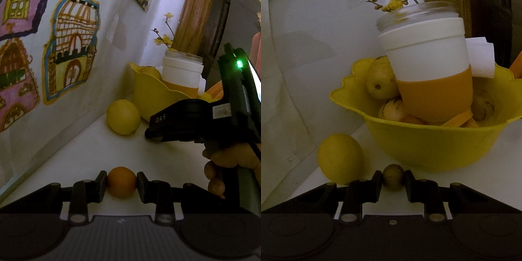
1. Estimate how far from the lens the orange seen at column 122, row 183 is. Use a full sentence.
The scene depth at the orange seen at column 122, row 183 is 0.133 meters.
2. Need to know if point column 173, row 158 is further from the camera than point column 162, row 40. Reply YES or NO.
NO
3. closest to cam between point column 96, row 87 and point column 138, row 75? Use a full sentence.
Between point column 96, row 87 and point column 138, row 75, the lens is nearest to point column 96, row 87.
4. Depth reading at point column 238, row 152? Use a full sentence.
The estimated depth of point column 238, row 152 from the camera is 0.103 meters.
